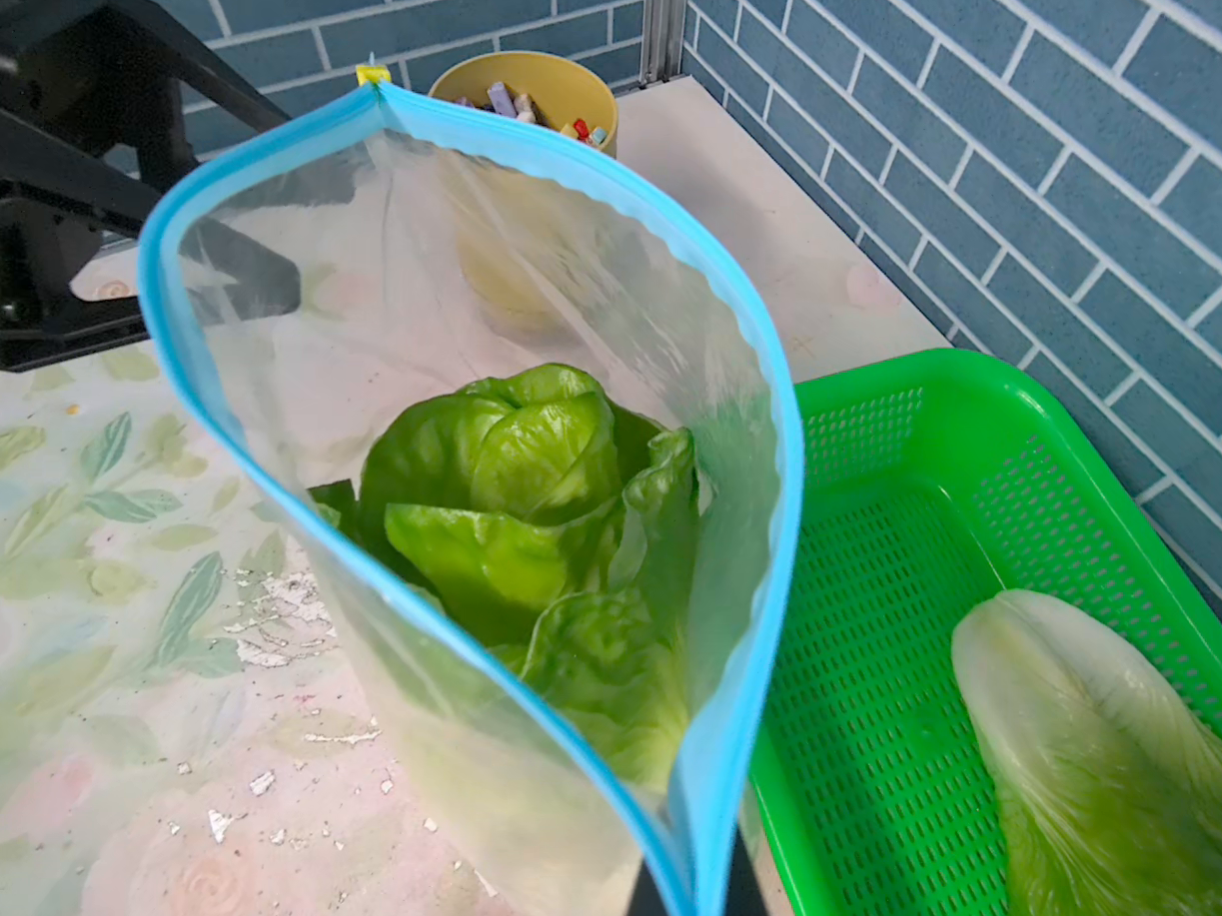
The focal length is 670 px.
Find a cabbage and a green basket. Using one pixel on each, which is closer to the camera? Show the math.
Cabbage: pixel (1163, 857), depth ≈ 30.5 cm
Green basket: pixel (963, 494), depth ≈ 48.0 cm
Compare the depths: 30.5 < 48.0
Answer: cabbage
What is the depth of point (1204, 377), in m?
0.431
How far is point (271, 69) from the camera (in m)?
0.555
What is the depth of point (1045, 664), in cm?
36.2
